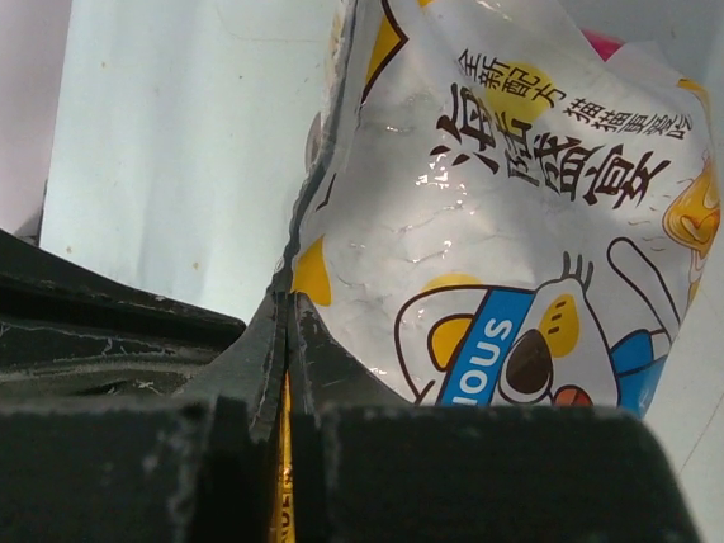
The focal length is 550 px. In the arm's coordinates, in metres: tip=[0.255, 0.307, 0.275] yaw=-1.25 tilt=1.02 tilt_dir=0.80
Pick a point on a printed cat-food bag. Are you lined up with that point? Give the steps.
Printed cat-food bag: at (507, 231)
Spot straight below the gripper: (339, 294)
Error right in the picture ≈ 0.042 m
Error up in the picture ≈ 0.020 m
Picture right, in the arm's axes = (cos(yaw), sin(yaw)) = (cos(-1.25), sin(-1.25)) = (0.315, -0.949)
Picture up, in the arm's axes = (-sin(yaw), cos(yaw)) = (0.949, 0.315)
Move = error right · picture right + error up · picture up = 0.042 · (0.315, -0.949) + 0.020 · (0.949, 0.315) = (0.032, -0.034) m
New position = tip + move = (0.255, 0.307) + (0.032, -0.034) = (0.287, 0.273) m
Length of the move = √(0.032² + (-0.034)²) = 0.047 m
Lined up (within 0.02 m)? 0.047 ≥ 0.02, so no
